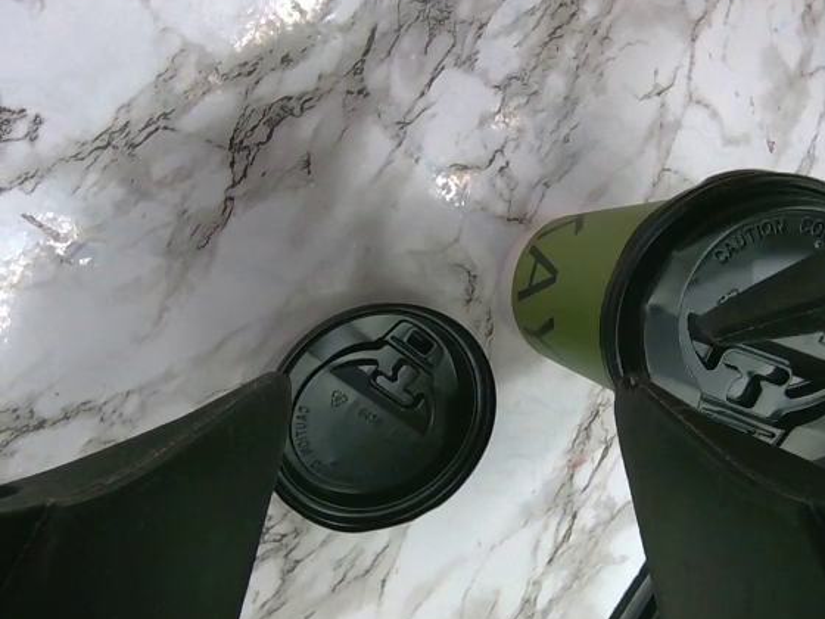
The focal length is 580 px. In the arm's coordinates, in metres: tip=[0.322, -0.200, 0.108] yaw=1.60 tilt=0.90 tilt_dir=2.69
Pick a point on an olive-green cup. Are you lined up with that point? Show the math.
Olive-green cup: pixel (562, 273)
Where the gripper would land, going straight down: (351, 343)
Gap right in the image ≈ 0.064 m
Gap up in the image ≈ 0.026 m
Image right, in the arm's axes = (cos(yaw), sin(yaw)) = (cos(1.60), sin(1.60)) = (-0.029, 1.000)
Image up, in the arm's axes = (-sin(yaw), cos(yaw)) = (-1.000, -0.029)
Move = gap right × image right + gap up × image up = 0.064 × (-0.029, 1.000) + 0.026 × (-1.000, -0.029) = (-0.028, 0.063) m
New position = tip + move = (0.322, -0.200) + (-0.028, 0.063) = (0.294, -0.137) m
Length of the move = √((-0.028)² + 0.063²) = 0.069 m
Lined up (within 0.02 m)? 0.069 ≥ 0.02, so no
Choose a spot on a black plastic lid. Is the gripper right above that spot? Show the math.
Black plastic lid: pixel (391, 379)
Where the gripper would land, going straight down: (351, 343)
Gap right in the image ≈ 0.015 m
Gap up in the image ≈ -0.015 m
Image right, in the arm's axes = (cos(yaw), sin(yaw)) = (cos(1.60), sin(1.60)) = (-0.029, 1.000)
Image up, in the arm's axes = (-sin(yaw), cos(yaw)) = (-1.000, -0.029)
Move = gap right × image right + gap up × image up = 0.015 × (-0.029, 1.000) + (-0.015) × (-1.000, -0.029) = (0.015, 0.015) m
New position = tip + move = (0.322, -0.200) + (0.015, 0.015) = (0.337, -0.185) m
Length of the move = √(0.015² + 0.015²) = 0.021 m
Lined up (within 0.02 m)? 0.021 ≥ 0.02, so no
